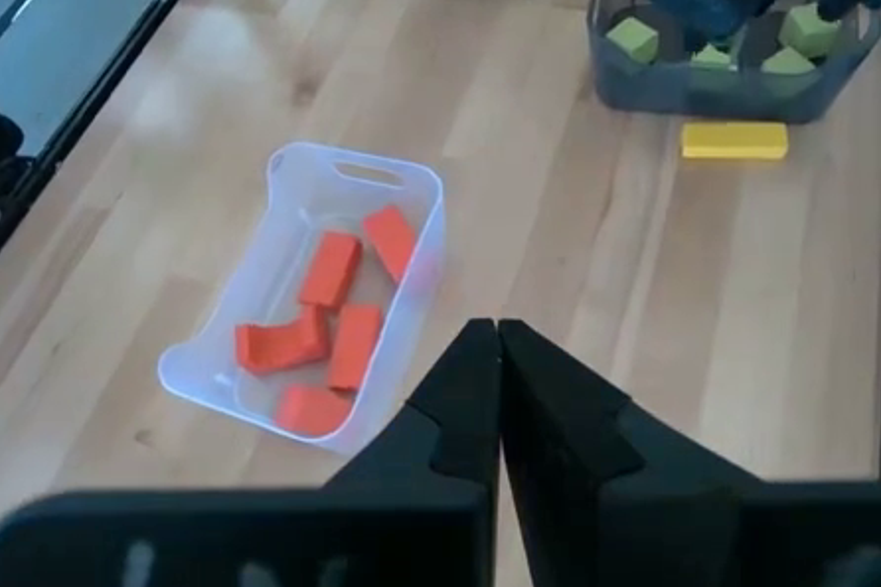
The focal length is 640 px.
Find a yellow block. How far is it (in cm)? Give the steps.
Position in the image: (755, 141)
Edges: (682, 141), (787, 141)
Span in the image = 787 - 682 = 105 px
Real span ≈ 7.5 cm
Distance = focal length × real span / span in the image = 640 × 7.5 / 105 = 45.7 cm
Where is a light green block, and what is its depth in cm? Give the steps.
Position in the image: (808, 40)
Edges: (784, 17), (833, 43)
Span in the image = √((833 - 784)² + (43 - 17)²) = 55 px
Real span ≈ 4.3 cm
Distance = focal length × real span / span in the image = 640 × 4.3 / 55 = 50.0 cm
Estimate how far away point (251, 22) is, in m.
0.679
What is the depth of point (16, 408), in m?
0.502
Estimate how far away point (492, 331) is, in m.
0.097
